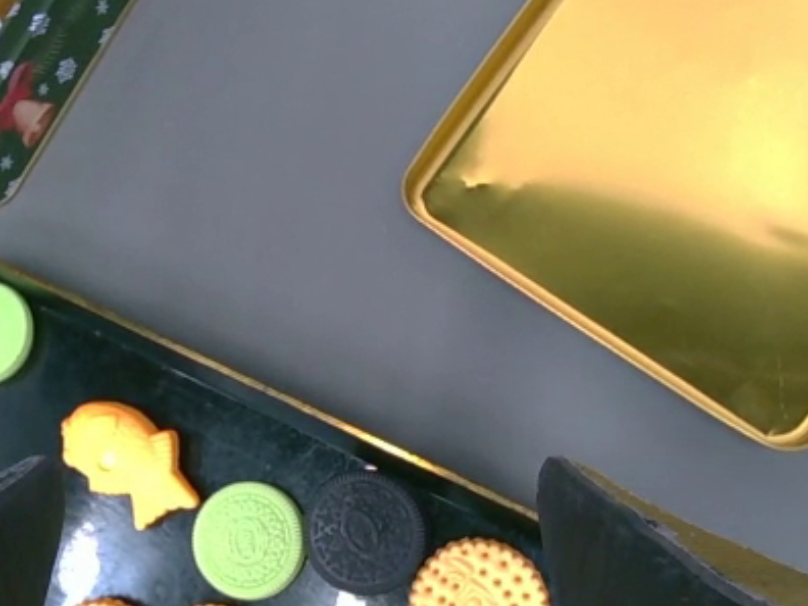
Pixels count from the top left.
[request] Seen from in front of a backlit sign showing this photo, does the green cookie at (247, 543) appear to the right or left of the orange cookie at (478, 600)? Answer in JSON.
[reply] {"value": "left"}
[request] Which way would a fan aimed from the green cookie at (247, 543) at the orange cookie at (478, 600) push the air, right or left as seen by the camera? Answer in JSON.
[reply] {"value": "right"}
